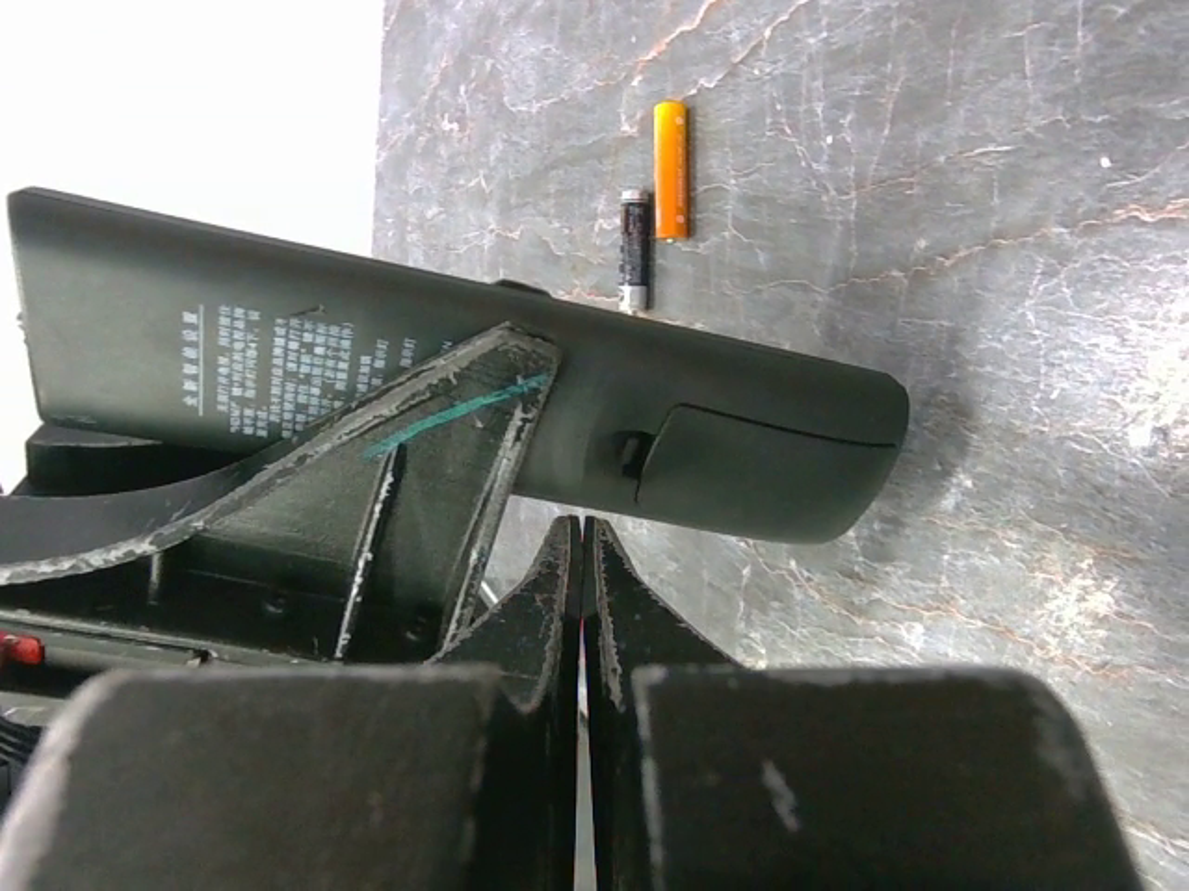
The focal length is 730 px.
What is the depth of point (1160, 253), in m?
0.13
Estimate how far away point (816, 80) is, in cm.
19.2
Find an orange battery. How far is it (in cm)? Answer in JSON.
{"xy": [671, 193], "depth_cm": 23.4}
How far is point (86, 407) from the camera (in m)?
0.14
